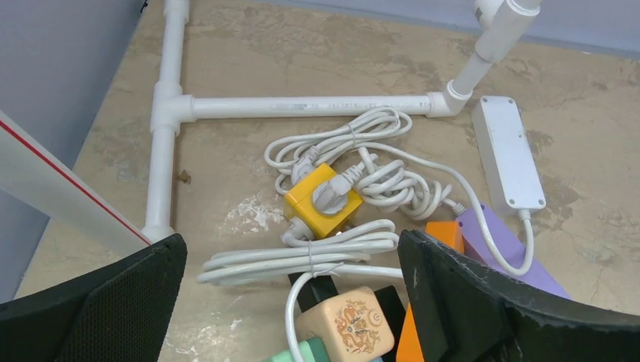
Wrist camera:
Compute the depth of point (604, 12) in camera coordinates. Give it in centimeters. 55.5 cm
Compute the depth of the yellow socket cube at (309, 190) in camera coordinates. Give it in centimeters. 35.3 cm
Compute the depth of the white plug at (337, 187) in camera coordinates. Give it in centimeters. 33.3 cm
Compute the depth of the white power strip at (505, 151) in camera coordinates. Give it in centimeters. 43.8 cm
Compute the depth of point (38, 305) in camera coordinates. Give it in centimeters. 7.6 cm
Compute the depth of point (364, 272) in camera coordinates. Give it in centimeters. 29.9 cm
